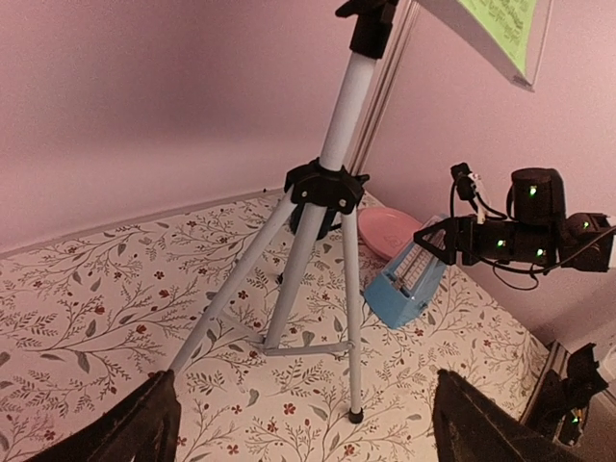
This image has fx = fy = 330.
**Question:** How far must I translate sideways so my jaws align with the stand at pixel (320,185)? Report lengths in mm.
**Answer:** Maybe 11 mm right.

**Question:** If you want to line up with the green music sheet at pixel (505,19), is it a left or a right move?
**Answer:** Pretty sure it's right.

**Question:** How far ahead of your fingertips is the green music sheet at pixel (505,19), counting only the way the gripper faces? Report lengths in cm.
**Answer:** 20.0 cm from the fingertips.

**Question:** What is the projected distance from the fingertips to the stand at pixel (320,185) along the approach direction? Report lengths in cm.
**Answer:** 17.9 cm ahead.

